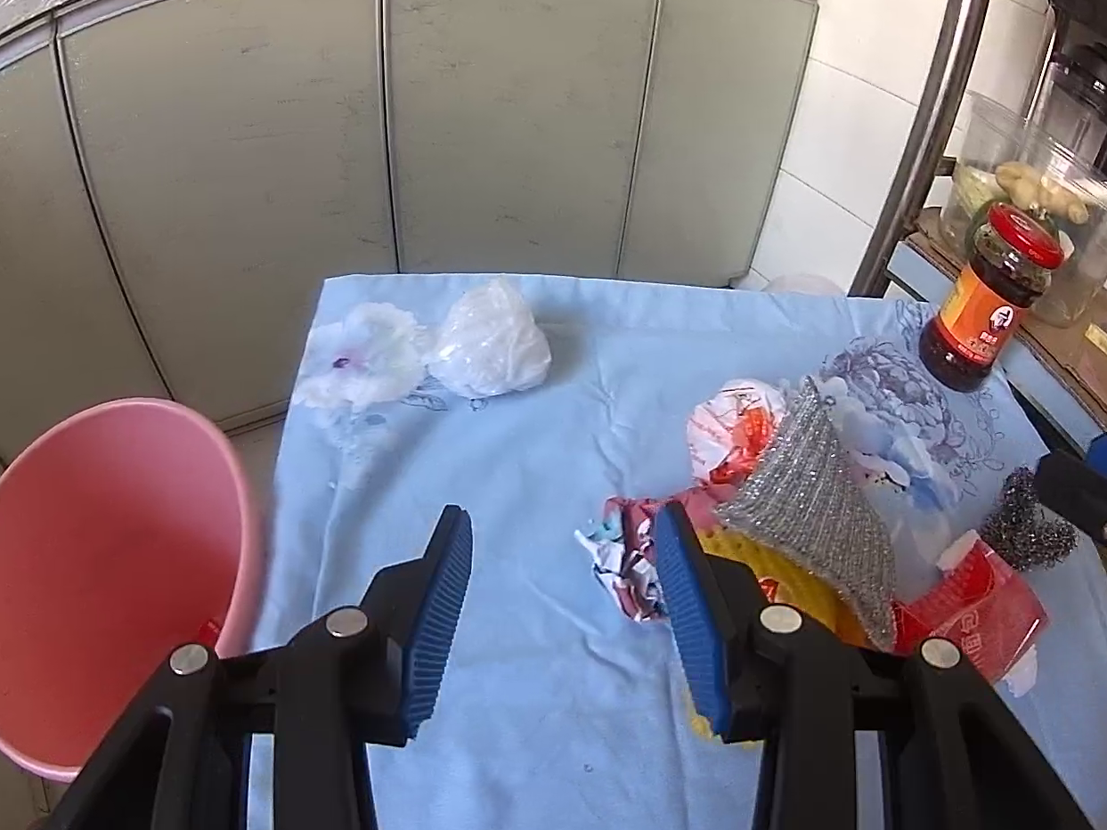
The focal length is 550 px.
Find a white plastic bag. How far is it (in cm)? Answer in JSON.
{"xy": [489, 349], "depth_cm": 27.4}
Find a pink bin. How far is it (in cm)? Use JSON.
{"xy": [113, 546], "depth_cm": 28.1}
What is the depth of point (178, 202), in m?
0.526
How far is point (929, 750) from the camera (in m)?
0.047
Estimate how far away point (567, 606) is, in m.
0.219
